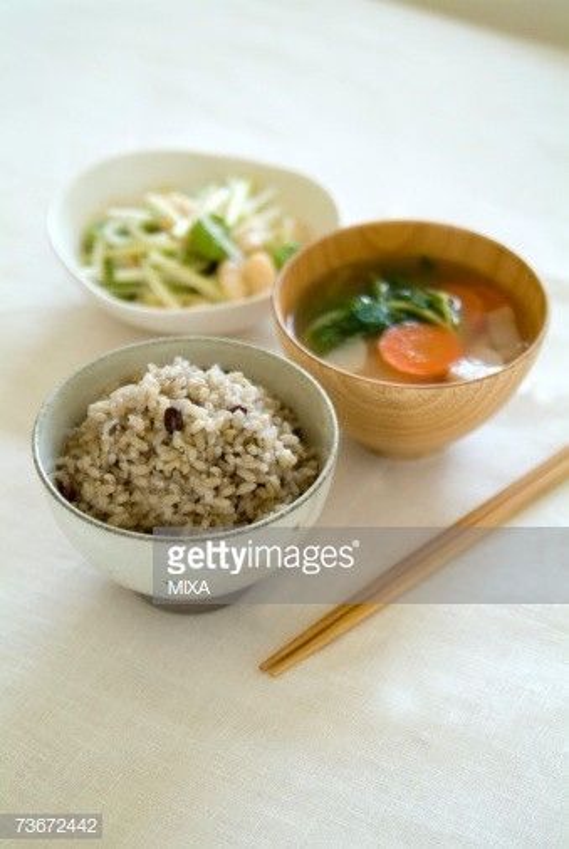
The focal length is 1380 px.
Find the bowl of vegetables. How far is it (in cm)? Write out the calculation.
Position in the image: (185, 235)
Edges: (51, 242), (336, 225)
Apparent span = √((336 - 51)² + (242 - 225)²) = 286 px
True span ≈ 14.6 cm
Distance = focal length · true span / apparent span = 1380 · 14.6 / 286 = 70.4 cm
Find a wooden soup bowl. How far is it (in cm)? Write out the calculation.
Position in the image: (412, 403)
Edges: (328, 235), (482, 420)
Apparent span = √((482 - 328)² + (420 - 235)²) = 241 px
True span ≈ 10.2 cm
Distance = focal length · true span / apparent span = 1380 · 10.2 / 241 = 58.4 cm
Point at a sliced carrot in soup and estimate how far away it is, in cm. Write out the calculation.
Position in the image: (420, 349)
Edges: (378, 346), (462, 351)
Apparent span = √((462 - 378)² + (351 - 346)²) = 84 px
True span ≈ 3.7 cm
Distance = focal length · true span / apparent span = 1380 · 3.7 / 84 = 60.8 cm
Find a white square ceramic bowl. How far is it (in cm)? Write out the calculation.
Position in the image: (182, 177)
Edges: (47, 230), (336, 220)
Apparent span = √((336 - 47)² + (230 - 220)²) = 289 px
True span ≈ 15.2 cm
Distance = focal length · true span / apparent span = 1380 · 15.2 / 289 = 72.6 cm
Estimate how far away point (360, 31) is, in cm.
91.4
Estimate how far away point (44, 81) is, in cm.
86.5
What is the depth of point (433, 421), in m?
0.575
